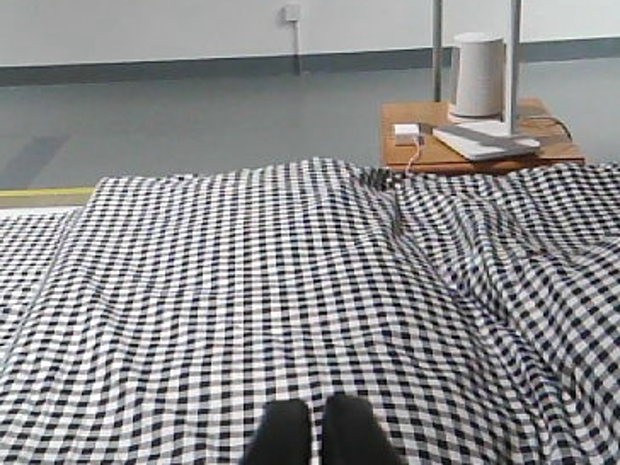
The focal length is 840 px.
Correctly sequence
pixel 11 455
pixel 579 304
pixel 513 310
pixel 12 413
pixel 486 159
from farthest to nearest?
pixel 486 159 → pixel 513 310 → pixel 579 304 → pixel 12 413 → pixel 11 455

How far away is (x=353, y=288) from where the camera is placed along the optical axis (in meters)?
0.98

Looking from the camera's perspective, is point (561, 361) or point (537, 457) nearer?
point (537, 457)

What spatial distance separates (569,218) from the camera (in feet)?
4.21

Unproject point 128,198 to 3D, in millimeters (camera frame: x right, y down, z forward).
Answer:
(-297, -56, 1388)

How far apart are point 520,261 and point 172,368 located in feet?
1.45

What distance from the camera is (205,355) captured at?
873 millimetres

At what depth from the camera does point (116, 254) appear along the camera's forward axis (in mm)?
1168

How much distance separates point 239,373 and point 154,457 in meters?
0.14

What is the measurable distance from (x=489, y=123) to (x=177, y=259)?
0.95m

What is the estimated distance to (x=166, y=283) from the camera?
1.06 metres

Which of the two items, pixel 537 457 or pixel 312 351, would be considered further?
pixel 312 351

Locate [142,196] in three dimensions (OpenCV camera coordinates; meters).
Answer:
(-0.273, -0.058, 1.381)

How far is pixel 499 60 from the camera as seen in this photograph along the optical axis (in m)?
1.88

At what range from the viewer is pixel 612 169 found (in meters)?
1.44

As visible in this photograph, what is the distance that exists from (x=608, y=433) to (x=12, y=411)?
558mm

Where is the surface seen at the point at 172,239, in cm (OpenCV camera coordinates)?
(-19.3, 1.0, 119.2)

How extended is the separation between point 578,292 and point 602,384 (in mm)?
135

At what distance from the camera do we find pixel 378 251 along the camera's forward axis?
107.3 centimetres

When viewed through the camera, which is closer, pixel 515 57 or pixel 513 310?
pixel 513 310

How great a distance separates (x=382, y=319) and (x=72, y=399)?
0.33m

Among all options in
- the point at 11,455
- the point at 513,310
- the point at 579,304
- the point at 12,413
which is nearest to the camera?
the point at 11,455

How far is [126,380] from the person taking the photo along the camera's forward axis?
84.2cm
